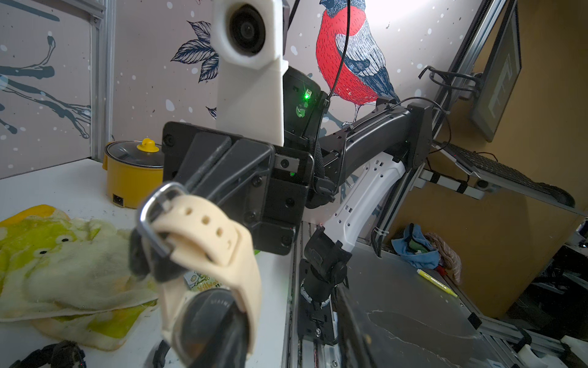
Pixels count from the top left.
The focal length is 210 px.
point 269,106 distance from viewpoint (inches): 5.1
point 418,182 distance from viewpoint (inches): 27.1
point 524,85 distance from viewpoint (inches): 25.9
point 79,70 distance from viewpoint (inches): 23.7
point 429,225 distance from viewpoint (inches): 31.0
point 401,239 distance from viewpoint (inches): 30.5
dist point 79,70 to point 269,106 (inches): 32.0
